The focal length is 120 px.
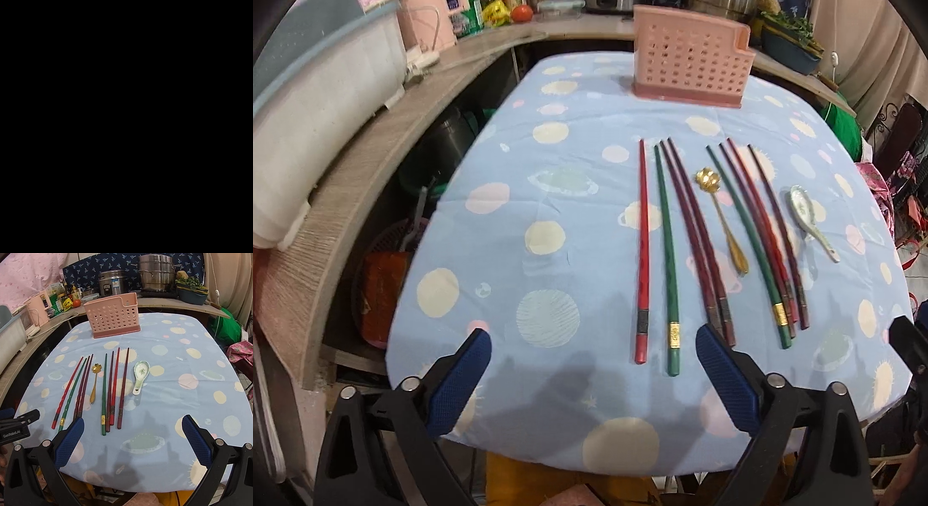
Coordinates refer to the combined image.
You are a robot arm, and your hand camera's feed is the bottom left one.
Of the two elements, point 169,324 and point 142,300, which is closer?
point 169,324

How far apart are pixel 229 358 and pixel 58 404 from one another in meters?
1.085

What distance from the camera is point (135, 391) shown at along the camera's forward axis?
10.10 inches

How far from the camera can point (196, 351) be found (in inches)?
12.28

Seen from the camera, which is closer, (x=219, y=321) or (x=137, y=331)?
(x=137, y=331)

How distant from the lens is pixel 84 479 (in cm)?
14.8

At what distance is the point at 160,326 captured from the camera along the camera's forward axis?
44.1cm

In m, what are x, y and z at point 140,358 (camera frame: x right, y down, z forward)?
(0.036, -0.057, 0.323)

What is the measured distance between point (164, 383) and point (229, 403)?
16.4 cm

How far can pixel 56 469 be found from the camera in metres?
0.043

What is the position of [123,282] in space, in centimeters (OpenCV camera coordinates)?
(-3.5, -80.0, 75.3)

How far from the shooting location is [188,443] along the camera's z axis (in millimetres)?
167

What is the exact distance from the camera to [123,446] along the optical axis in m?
0.185

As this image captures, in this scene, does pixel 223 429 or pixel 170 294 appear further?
pixel 170 294

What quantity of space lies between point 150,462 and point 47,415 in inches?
10.20

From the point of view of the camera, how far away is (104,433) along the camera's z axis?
20.0 centimetres

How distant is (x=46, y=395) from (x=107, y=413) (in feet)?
0.681
